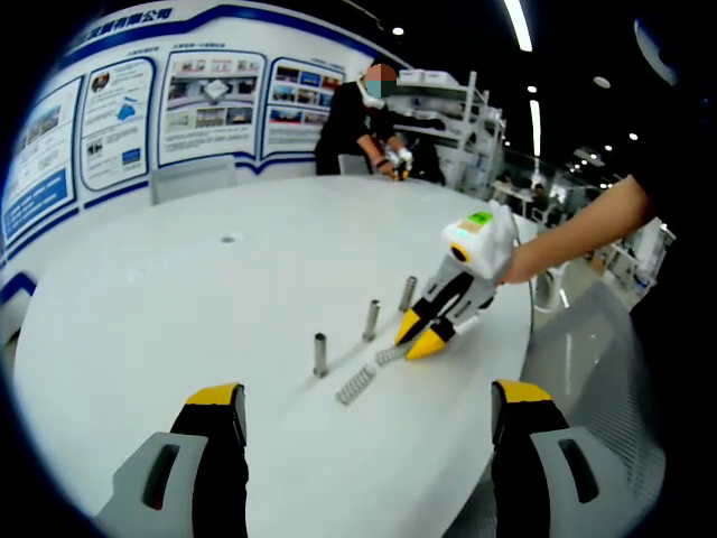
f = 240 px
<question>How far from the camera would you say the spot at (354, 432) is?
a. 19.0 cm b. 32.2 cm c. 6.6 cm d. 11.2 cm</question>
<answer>a.</answer>
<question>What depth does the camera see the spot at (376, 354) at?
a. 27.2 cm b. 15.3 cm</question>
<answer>a.</answer>
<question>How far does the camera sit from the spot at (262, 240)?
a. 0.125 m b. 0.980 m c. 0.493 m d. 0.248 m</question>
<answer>c.</answer>
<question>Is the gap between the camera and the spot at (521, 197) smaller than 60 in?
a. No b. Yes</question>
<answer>a.</answer>
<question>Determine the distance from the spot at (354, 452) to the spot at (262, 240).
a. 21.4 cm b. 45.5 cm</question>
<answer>b.</answer>
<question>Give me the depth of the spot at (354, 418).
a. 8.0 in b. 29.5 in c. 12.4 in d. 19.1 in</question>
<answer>a.</answer>
